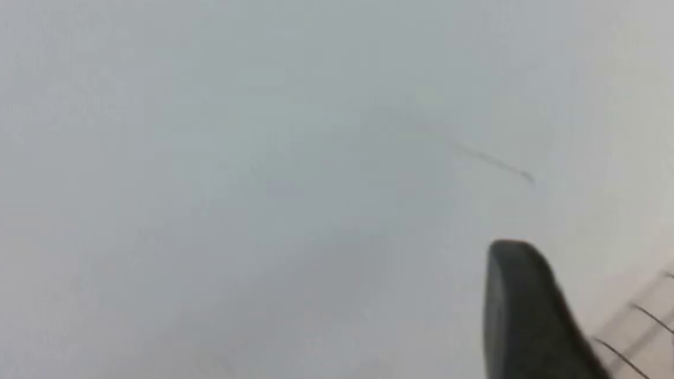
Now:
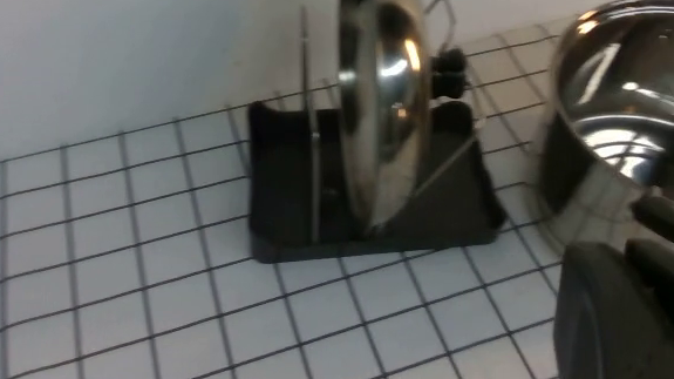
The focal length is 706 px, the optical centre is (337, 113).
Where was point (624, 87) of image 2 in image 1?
out of view
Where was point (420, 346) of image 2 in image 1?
out of view
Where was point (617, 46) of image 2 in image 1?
out of view
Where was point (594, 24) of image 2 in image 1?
out of view
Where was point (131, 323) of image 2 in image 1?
out of view
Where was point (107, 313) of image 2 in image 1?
out of view
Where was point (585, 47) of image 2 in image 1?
out of view
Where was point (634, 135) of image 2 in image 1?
out of view
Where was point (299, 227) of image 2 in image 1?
out of view
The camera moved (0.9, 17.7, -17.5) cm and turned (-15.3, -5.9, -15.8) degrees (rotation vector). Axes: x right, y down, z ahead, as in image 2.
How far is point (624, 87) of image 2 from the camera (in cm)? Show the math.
Same point in image 1: out of view, so can't triangulate
Depth ≈ 63.4 cm
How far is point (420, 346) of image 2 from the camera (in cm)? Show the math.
Same point in image 1: out of view, so can't triangulate
Depth ≈ 51.4 cm
